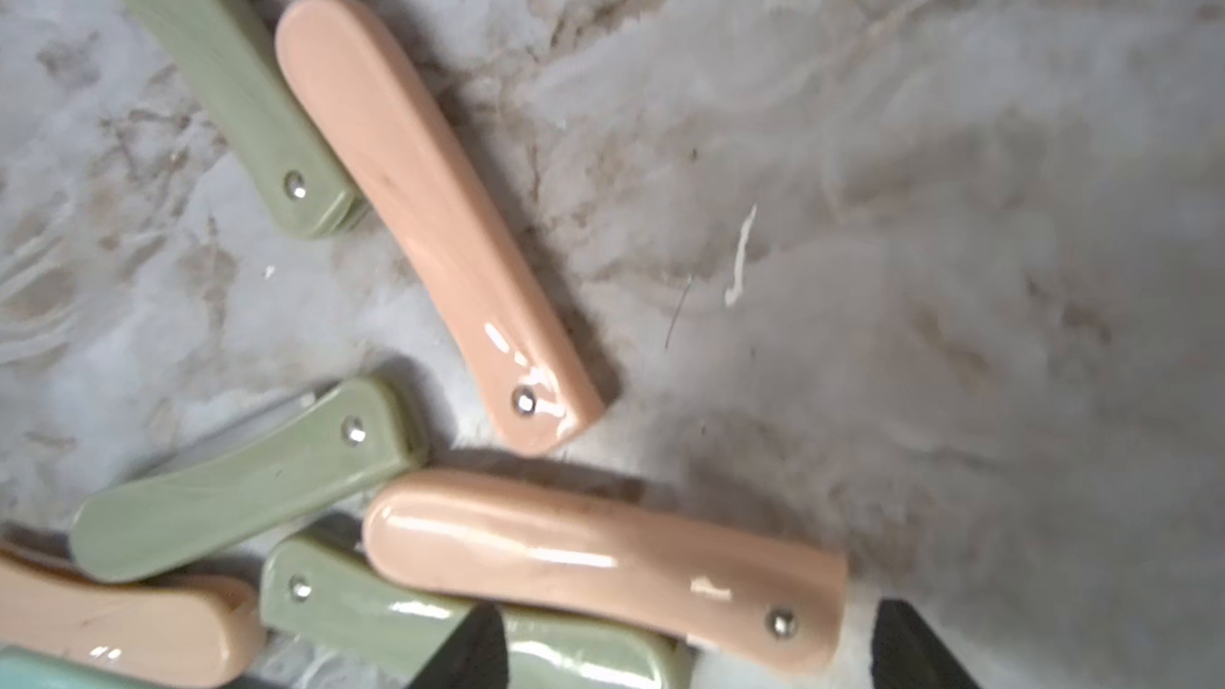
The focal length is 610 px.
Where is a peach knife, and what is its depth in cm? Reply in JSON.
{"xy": [465, 534], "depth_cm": 12.3}
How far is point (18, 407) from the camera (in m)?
0.163
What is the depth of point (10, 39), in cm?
15.4
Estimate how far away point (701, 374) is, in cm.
12.0
